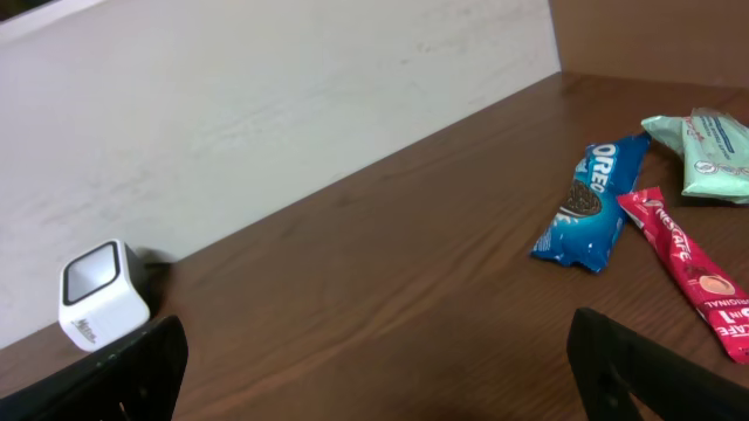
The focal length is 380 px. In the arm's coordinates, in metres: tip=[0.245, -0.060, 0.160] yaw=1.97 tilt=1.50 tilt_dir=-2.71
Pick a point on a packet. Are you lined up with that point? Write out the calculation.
Packet: pixel (578, 239)
Going straight down, the gripper lands: below the picture
Error right in the picture ≈ 0.117 m
Error up in the picture ≈ 0.188 m
Picture right, in the arm's axes = (cos(yaw), sin(yaw)) = (cos(1.97), sin(1.97)) = (-0.389, 0.921)
Picture up, in the arm's axes = (-sin(yaw), cos(yaw)) = (-0.921, -0.389)
Move = error right × picture right + error up × picture up = 0.117 × (-0.389, 0.921) + 0.188 × (-0.921, -0.389) = (-0.219, 0.035) m
New position = tip + move = (0.245, -0.060) + (-0.219, 0.035) = (0.026, -0.025) m
Distance to move = √((-0.219)² + 0.035²) = 0.222 m
Lined up (within 0.02 m)? 0.222 ≥ 0.02, so no
